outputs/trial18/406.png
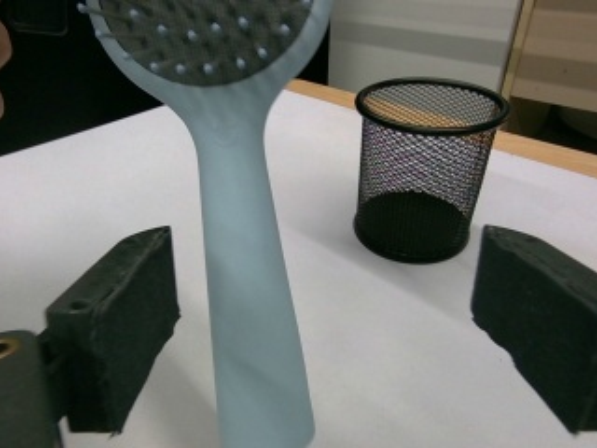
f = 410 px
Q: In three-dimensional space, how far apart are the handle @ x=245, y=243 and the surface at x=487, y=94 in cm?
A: 20.9 cm
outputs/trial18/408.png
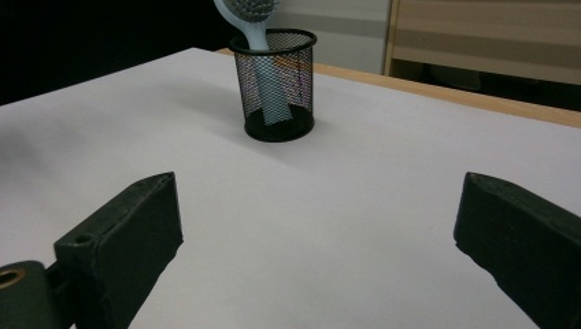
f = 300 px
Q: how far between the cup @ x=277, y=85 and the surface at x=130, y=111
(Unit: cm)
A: 24.3 cm
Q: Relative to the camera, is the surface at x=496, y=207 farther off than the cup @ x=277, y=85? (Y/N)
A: N
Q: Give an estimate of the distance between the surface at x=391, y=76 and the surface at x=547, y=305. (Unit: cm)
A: 158.0 cm
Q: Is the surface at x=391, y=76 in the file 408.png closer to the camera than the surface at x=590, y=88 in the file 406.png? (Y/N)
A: N
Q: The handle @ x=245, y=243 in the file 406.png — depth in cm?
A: 12.2 cm
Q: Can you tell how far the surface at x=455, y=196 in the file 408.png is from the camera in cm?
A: 24.4 cm
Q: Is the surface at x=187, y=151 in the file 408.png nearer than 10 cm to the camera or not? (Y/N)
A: N
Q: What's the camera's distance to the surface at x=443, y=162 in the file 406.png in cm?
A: 23.2 cm
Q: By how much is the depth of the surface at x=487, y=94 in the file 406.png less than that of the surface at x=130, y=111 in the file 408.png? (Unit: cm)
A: 15.7 cm
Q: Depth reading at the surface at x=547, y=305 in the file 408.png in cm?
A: 6.7 cm
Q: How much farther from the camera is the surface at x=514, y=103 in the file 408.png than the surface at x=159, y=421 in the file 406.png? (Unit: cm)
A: 20.5 cm
